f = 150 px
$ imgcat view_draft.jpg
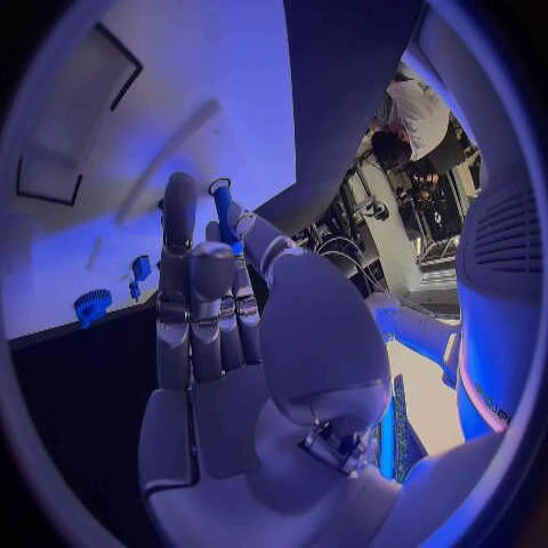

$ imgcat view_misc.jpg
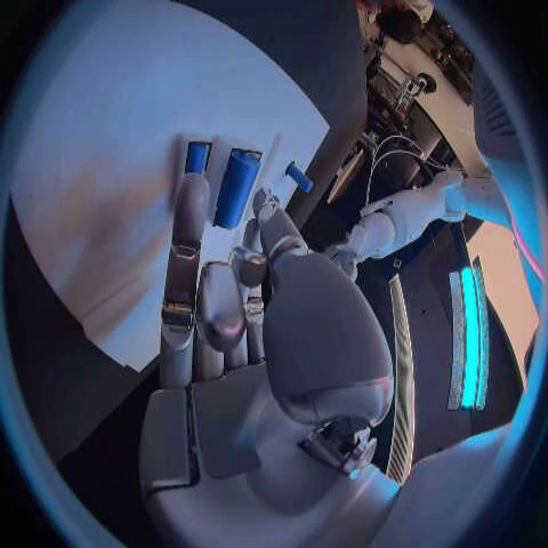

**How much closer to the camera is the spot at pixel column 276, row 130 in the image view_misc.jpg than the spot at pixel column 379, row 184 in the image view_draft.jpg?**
193.4 centimeters

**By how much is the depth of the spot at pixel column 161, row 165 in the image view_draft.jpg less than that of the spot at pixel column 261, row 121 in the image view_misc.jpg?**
4.4 centimeters

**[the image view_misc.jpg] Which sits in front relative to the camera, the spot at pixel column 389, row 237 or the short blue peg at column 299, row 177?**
The short blue peg at column 299, row 177

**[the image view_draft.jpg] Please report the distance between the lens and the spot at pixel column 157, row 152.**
6.7 centimeters

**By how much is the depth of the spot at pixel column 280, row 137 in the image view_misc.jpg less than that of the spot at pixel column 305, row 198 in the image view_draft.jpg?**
14.6 centimeters

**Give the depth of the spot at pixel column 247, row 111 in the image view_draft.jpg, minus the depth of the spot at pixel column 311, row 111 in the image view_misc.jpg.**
-8.1 centimeters

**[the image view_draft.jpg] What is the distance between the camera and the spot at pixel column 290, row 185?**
22.1 centimeters

